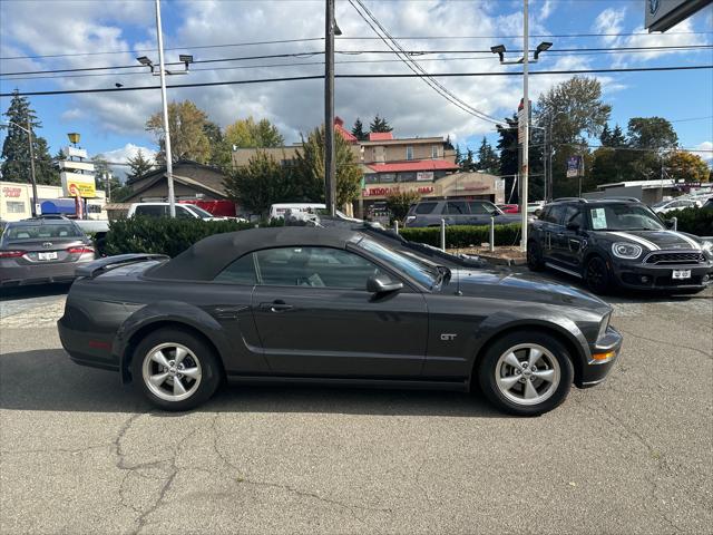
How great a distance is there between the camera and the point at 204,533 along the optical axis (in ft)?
7.36

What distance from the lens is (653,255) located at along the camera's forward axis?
686 cm

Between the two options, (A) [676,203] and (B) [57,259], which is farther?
(A) [676,203]

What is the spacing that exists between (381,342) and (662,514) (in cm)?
187

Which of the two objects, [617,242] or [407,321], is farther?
[617,242]

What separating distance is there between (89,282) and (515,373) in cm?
355

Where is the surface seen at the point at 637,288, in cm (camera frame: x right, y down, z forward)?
(439, 32, 699)

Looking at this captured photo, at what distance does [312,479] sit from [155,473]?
99 centimetres

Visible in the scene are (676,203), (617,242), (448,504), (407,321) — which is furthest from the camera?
(676,203)

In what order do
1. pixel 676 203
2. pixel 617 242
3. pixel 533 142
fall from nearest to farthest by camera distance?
pixel 617 242 → pixel 676 203 → pixel 533 142

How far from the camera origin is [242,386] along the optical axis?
3.88 metres

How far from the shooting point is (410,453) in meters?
2.93

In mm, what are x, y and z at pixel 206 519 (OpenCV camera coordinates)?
(-785, 1321, 2346)

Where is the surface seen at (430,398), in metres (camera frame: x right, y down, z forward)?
(0.61, 1.08, 3.70)

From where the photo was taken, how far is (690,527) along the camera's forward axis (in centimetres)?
223

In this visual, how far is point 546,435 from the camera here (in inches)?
123

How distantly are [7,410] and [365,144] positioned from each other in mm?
48781

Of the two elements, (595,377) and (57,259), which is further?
(57,259)

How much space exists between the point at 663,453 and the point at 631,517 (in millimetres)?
821

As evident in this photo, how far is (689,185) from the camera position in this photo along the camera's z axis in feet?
164

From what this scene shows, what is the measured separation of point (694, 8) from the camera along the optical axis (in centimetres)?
738

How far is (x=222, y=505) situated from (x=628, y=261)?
271 inches

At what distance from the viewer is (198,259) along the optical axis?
3.73 metres
